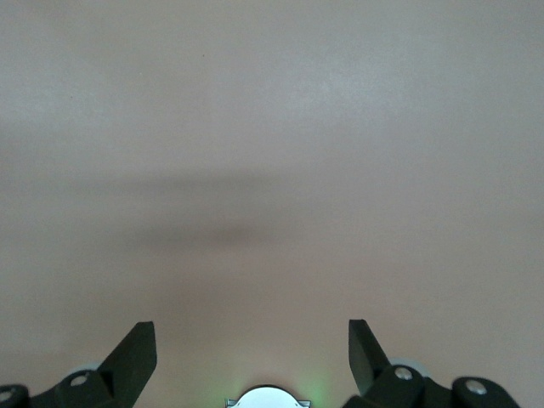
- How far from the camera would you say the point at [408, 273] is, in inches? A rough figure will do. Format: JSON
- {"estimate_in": 26}
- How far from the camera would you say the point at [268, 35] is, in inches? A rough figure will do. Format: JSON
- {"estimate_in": 22}
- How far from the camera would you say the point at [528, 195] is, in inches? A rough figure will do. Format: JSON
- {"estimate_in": 24}
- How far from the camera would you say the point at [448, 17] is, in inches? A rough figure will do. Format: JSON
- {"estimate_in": 21}
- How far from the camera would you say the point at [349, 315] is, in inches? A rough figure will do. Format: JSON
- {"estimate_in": 26}
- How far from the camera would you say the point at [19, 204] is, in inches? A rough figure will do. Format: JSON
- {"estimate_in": 25}
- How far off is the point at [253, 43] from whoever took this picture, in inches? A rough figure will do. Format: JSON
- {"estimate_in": 22}
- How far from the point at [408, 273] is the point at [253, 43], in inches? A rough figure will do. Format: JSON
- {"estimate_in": 20}
